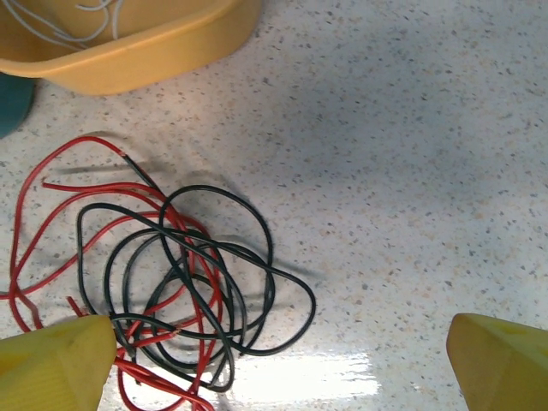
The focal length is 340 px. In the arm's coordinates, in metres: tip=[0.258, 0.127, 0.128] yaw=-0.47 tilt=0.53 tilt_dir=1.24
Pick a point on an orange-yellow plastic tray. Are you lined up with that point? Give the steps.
Orange-yellow plastic tray: at (169, 38)
Where the gripper would land: (294, 278)
Offset right in the picture ≈ -0.055 m
Offset up in the picture ≈ 0.119 m
Picture right, in the arm's axes = (cos(yaw), sin(yaw)) = (cos(-0.47), sin(-0.47)) = (0.892, -0.453)
Picture up, in the arm's axes = (-sin(yaw), cos(yaw)) = (0.453, 0.892)
Move = offset right * picture right + offset up * picture up = -0.055 * (0.892, -0.453) + 0.119 * (0.453, 0.892) = (0.005, 0.131) m
New position = tip + move = (0.258, 0.127) + (0.005, 0.131) = (0.263, 0.258) m
Length of the move = sqrt(0.005^2 + 0.131^2) = 0.131 m
Lined up (within 0.02 m)? 0.131 >= 0.02, so no
